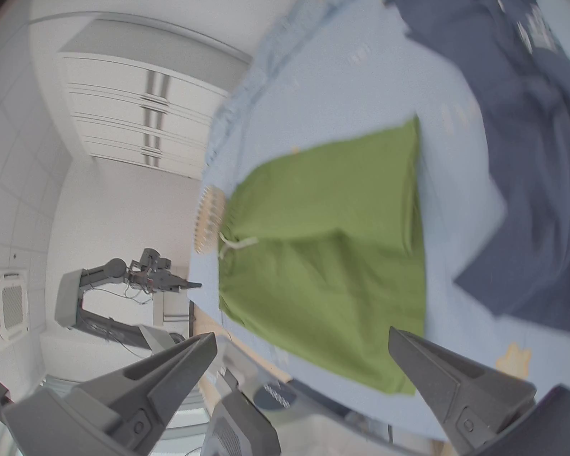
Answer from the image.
<question>Which one is more distant from the lens: the spot at (147,221) or the spot at (243,188)?</question>
<answer>the spot at (147,221)</answer>
<question>Report the depth value at the spot at (293,410).</question>
<answer>20.5 cm</answer>
<question>How far does the spot at (181,112) lie from the point of view of this shot?</question>
<answer>136.9 cm</answer>
